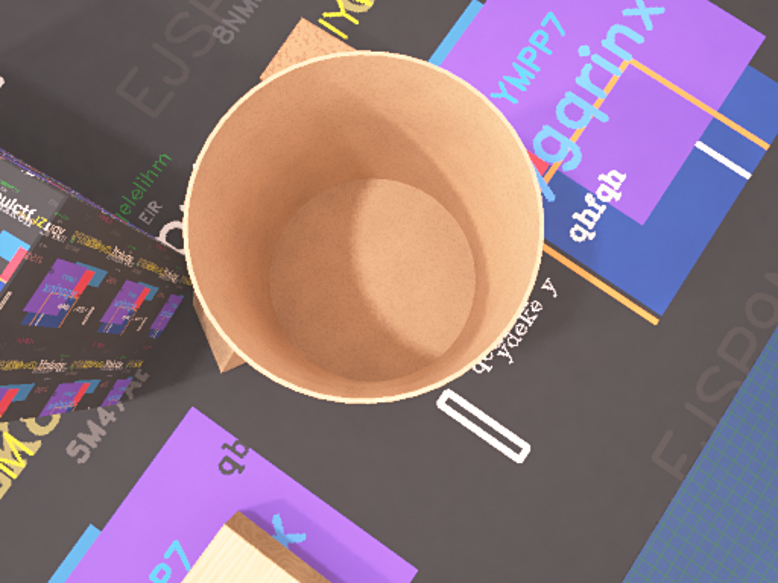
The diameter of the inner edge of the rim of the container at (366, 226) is 4.7 inches.
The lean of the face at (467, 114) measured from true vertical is 0°.
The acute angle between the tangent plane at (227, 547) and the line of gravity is 90°.
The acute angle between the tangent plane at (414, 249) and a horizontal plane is 0°.
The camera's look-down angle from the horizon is 83°.
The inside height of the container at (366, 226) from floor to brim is 5.3 inches.
